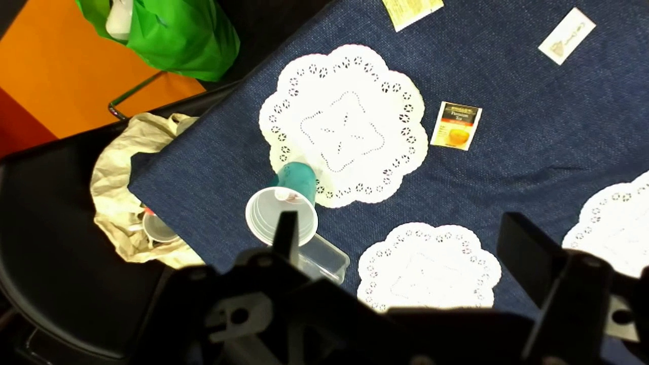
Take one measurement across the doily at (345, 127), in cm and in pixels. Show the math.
Physical span: about 23.8 cm
Opposite edges: (279, 76), (406, 174)
Span in the image = sqrt((406 - 279)^2 + (174 - 76)^2) = 160 px
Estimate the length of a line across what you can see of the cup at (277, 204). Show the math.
Physical span: about 9.4 cm
Opposite edges: (247, 204), (314, 204)
Span in the image = 314 - 247 = 67 px
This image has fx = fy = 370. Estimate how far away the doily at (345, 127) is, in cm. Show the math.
Distance from the camera = focal length * physical span / span in the image = 370 * 23.8 / 160 = 55.0 cm
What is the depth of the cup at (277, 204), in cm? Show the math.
Distance from the camera = focal length * physical span / span in the image = 370 * 9.4 / 67 = 51.9 cm
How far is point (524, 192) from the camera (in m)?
0.56
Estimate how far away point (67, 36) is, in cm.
123.8
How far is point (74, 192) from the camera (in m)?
0.76
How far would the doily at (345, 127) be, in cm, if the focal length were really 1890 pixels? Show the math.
Distance from the camera = focal length * physical span / span in the image = 1890 * 23.8 / 160 = 281.1 cm
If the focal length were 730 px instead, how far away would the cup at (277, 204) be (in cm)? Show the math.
Distance from the camera = focal length * physical span / span in the image = 730 * 9.4 / 67 = 102.4 cm
